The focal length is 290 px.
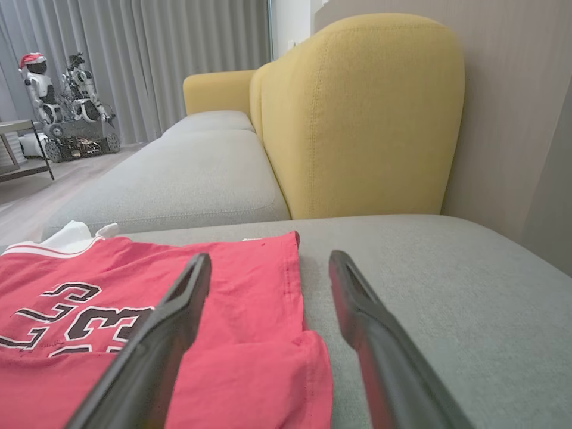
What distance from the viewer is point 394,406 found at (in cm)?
5.9

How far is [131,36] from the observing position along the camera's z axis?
10.442 ft

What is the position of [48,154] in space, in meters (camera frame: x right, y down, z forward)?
(-2.385, -0.616, 2.808)

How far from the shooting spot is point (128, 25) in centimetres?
314.3

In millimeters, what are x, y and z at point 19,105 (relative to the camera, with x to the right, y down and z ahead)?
(-2986, -1235, 3115)

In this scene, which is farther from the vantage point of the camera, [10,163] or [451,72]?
[10,163]

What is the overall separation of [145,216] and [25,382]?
447mm

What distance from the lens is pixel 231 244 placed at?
1.205 feet

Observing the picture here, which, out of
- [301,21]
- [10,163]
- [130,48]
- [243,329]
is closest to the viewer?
[243,329]

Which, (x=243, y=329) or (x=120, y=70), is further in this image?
(x=120, y=70)

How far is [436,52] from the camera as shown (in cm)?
51.8

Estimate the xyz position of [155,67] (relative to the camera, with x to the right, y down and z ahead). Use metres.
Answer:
(-1.483, -1.671, 3.343)

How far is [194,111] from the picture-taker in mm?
2807

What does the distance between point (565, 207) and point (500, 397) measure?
1.399 feet

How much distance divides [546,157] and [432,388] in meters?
0.536

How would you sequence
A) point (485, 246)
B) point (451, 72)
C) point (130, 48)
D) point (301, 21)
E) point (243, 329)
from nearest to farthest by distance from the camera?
point (243, 329) < point (485, 246) < point (451, 72) < point (301, 21) < point (130, 48)

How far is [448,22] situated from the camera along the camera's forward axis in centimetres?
63.1

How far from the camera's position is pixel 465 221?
1.673 feet

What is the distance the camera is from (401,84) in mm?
523

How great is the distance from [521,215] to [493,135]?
0.480ft

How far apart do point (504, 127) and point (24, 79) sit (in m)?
4.112

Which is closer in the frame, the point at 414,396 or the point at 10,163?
the point at 414,396

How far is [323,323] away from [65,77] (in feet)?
12.591
